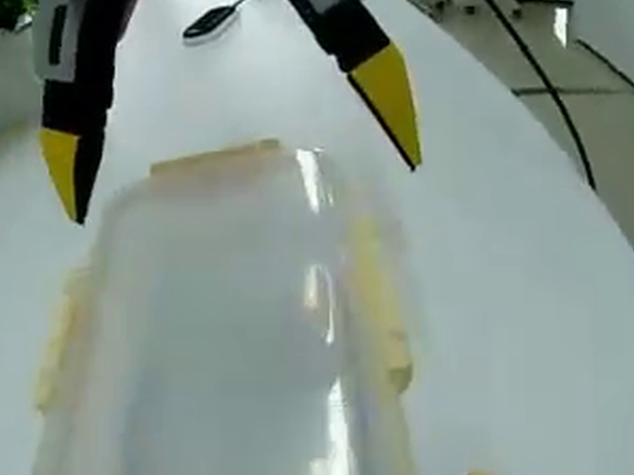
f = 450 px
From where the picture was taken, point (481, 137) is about 316 millimetres away.
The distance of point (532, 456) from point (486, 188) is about 168 millimetres.
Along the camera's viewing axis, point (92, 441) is 175 millimetres out.
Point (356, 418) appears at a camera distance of 177 millimetres.
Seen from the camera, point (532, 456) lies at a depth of 157 millimetres.
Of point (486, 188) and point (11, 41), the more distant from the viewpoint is point (11, 41).
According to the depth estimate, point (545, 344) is 194 millimetres from the camera.
